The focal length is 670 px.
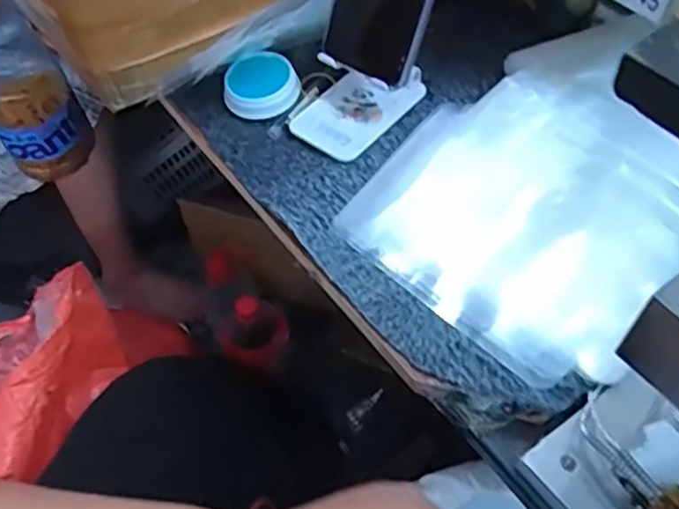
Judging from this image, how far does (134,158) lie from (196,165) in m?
0.131

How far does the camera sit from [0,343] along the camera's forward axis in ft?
2.627

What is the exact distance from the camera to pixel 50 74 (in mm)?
734

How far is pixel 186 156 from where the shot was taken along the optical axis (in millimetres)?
1237

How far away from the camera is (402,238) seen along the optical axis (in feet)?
1.544

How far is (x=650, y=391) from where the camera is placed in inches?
16.26

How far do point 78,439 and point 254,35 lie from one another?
38.9 centimetres

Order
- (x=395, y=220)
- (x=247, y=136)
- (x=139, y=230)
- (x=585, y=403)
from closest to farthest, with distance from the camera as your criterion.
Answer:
1. (x=585, y=403)
2. (x=395, y=220)
3. (x=247, y=136)
4. (x=139, y=230)

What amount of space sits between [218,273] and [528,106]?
1.972 ft

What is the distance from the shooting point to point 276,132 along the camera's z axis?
534 mm

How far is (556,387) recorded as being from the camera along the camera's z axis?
1.320 feet

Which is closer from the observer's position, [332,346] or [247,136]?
[247,136]

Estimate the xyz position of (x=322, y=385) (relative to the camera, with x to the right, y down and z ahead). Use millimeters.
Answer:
(-26, 199, 1026)

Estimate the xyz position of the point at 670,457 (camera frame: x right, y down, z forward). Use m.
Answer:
(0.177, 0.109, 0.373)

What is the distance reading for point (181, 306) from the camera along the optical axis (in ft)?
4.035

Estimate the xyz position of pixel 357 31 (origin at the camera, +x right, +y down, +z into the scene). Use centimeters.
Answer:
(1.4, -17.2, 52.0)

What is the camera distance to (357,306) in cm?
44.8

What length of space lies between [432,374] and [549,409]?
2.73 inches

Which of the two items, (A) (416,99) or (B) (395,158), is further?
(A) (416,99)

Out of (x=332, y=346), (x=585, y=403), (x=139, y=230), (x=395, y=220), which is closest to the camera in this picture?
(x=585, y=403)

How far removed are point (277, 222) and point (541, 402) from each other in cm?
21.4

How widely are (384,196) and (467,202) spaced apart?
59mm
